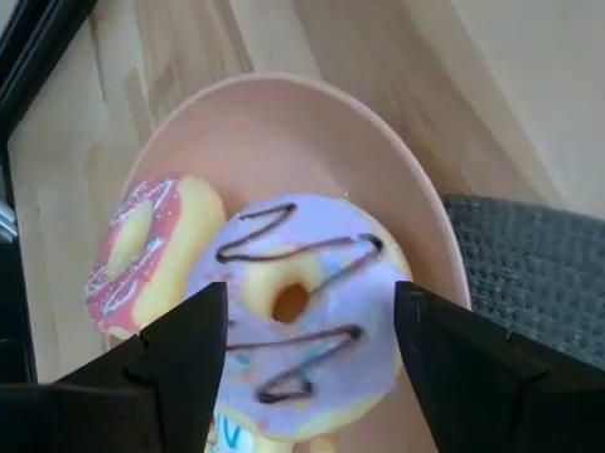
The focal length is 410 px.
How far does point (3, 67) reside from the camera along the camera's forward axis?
36.9cm

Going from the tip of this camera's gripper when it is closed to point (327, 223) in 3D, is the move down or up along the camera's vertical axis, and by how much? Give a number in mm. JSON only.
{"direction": "up", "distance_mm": 20}

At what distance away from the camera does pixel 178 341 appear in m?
0.07

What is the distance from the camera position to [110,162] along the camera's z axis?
282 millimetres

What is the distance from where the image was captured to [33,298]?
35.2 centimetres

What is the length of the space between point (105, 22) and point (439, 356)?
332 millimetres

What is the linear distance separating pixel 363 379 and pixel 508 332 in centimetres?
4.9

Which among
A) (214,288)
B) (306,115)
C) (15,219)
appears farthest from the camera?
(15,219)

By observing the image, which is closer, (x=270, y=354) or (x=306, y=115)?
(x=270, y=354)

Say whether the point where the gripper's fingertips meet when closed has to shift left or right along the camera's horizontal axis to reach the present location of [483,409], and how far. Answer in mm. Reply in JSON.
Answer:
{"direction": "right", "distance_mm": 27}

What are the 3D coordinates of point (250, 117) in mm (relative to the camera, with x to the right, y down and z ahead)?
(-22, -45, 169)

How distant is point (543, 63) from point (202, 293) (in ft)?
0.41

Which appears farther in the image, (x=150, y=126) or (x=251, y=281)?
(x=150, y=126)

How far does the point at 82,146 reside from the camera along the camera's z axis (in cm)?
30.9

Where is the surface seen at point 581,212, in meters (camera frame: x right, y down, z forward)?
(0.081, -0.004, 0.125)

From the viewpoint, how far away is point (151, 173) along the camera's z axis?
0.20 m

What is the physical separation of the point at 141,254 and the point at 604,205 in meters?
0.16

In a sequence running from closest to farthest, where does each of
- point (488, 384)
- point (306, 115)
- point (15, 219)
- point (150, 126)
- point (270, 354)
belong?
point (488, 384) → point (270, 354) → point (306, 115) → point (150, 126) → point (15, 219)

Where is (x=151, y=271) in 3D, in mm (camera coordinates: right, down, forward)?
(-59, 18, 156)

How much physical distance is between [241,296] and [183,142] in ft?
0.31

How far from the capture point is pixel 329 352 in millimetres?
118

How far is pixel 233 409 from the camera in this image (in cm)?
12.2

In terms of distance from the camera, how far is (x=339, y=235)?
0.410ft

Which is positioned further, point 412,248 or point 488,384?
point 412,248

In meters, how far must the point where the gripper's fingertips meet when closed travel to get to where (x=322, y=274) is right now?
0.01

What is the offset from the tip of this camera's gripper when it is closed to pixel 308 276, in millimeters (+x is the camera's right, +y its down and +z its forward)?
(-1, -4, 15)
